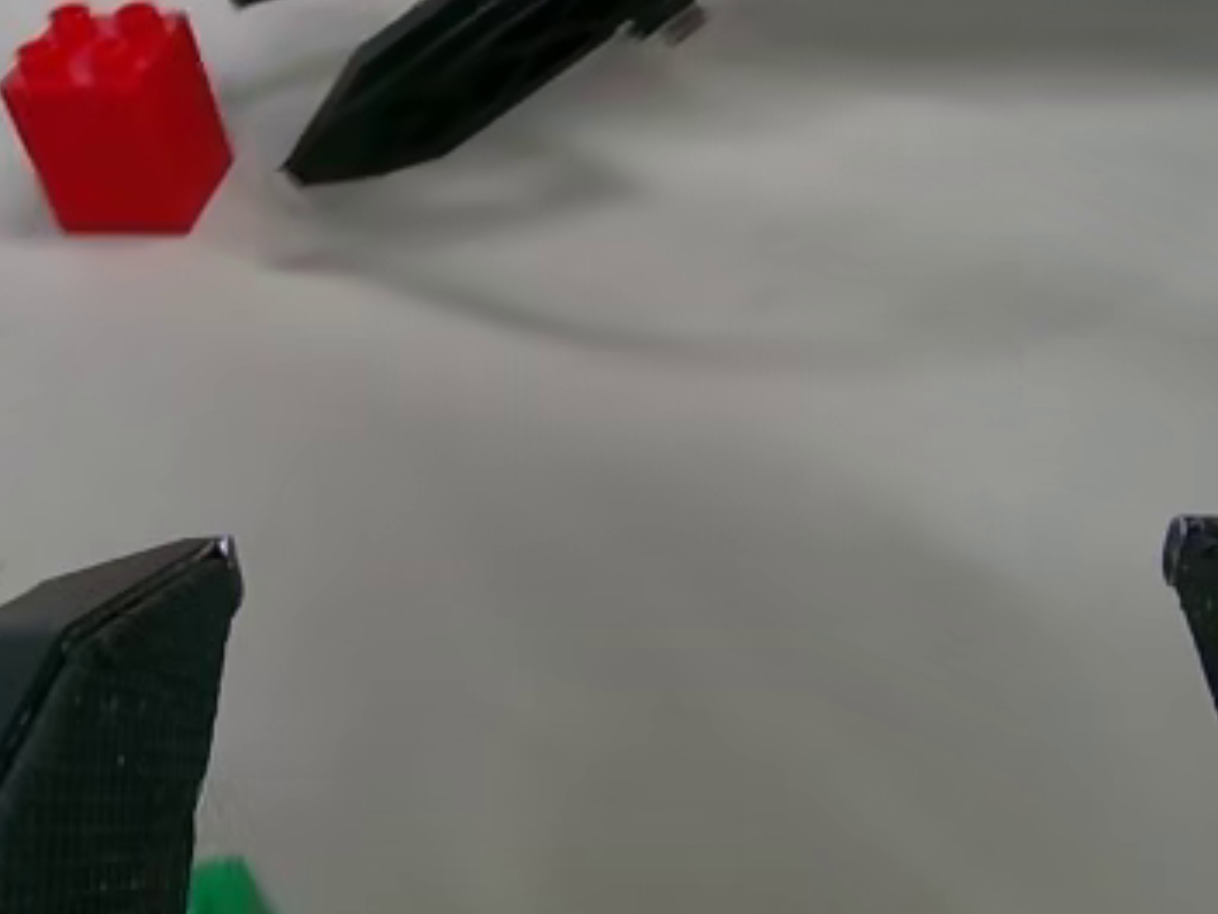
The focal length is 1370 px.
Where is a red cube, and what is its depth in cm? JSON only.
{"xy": [115, 108], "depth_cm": 26.7}
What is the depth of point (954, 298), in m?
0.244
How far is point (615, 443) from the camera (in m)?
0.227
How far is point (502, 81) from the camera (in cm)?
26.6
